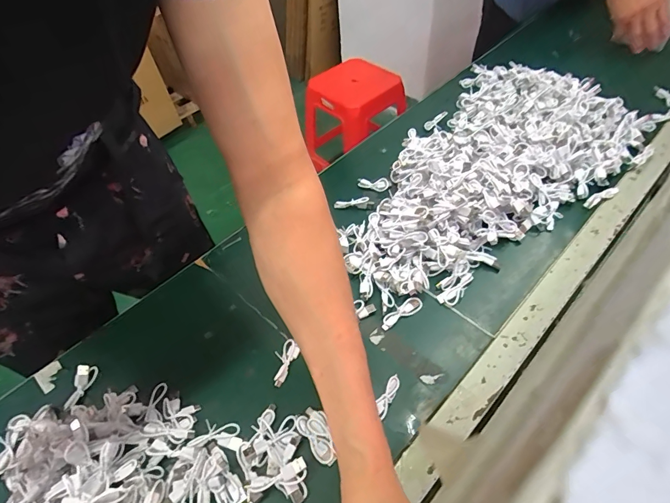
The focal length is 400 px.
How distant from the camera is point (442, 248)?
0.551 metres

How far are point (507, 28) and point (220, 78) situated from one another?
3.584 feet

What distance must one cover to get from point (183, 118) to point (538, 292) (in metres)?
2.034

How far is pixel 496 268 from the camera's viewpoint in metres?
0.565

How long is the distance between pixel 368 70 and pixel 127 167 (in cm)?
113.9

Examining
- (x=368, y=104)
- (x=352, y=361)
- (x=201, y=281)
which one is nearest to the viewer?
(x=352, y=361)

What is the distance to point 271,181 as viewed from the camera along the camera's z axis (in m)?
0.339

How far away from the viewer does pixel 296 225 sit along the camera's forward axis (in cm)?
34.5

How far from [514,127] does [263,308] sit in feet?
1.792

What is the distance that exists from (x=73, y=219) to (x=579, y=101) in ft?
2.765

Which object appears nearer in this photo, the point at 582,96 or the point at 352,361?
the point at 352,361

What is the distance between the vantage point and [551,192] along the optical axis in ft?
2.097

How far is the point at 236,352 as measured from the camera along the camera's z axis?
1.739 feet

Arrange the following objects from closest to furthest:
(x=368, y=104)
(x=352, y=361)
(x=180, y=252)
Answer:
(x=352, y=361), (x=180, y=252), (x=368, y=104)

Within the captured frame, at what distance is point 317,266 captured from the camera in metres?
0.343

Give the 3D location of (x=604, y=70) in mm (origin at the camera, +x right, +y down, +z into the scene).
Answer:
(619, -416, 920)

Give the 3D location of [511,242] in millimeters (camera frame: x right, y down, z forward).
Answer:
(261, -13, 593)

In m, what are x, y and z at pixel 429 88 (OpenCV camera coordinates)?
(0.415, -0.714, 1.753)

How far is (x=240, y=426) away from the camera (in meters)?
0.456

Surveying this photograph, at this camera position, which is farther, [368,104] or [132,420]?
[368,104]

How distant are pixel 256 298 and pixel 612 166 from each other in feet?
1.987

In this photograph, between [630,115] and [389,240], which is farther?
[630,115]

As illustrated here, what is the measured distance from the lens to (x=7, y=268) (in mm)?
509
